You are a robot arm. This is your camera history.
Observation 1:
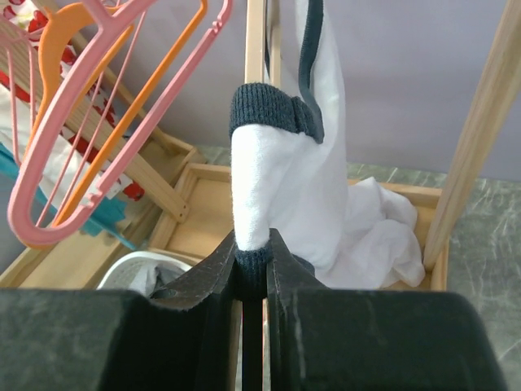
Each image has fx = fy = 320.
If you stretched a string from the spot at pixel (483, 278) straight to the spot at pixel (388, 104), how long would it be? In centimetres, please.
Approximately 33.2 centimeters.
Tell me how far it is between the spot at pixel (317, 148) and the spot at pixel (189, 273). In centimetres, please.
9.4 centimeters or so.
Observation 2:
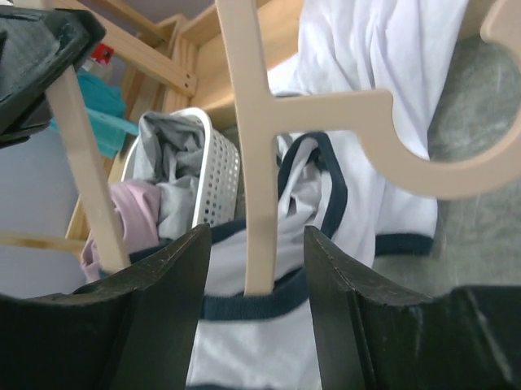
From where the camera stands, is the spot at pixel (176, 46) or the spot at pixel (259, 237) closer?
The spot at pixel (259, 237).
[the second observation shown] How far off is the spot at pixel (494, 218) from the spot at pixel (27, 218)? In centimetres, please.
Looks like 89.0 centimeters.
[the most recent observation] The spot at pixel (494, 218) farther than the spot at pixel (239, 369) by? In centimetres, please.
My estimate is 7.1 centimeters.
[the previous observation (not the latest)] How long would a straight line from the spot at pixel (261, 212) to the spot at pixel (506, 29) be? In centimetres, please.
It comes to 21.0 centimeters.
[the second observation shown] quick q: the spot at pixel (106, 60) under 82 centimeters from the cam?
Yes
